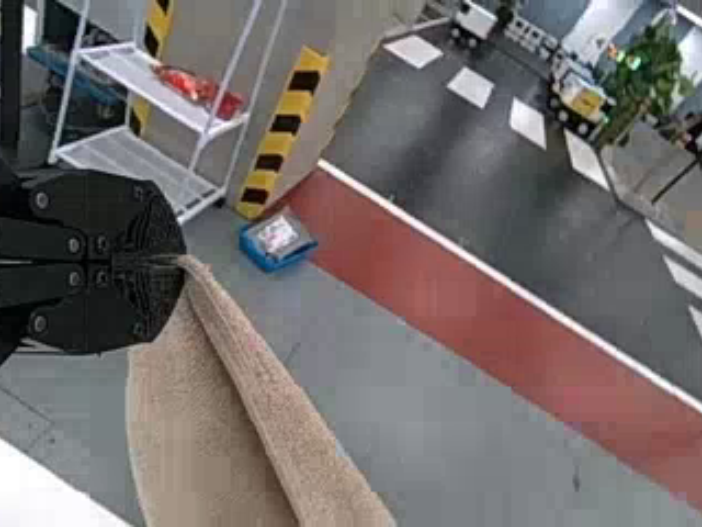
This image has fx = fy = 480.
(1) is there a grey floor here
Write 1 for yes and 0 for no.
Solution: 1
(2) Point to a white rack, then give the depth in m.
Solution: [137, 73], 1.71 m
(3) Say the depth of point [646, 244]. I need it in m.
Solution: approximately 4.92 m
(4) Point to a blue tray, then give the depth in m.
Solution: [277, 258], 1.98 m
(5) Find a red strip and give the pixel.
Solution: [505, 339]
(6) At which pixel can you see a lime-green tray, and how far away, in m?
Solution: not in the image
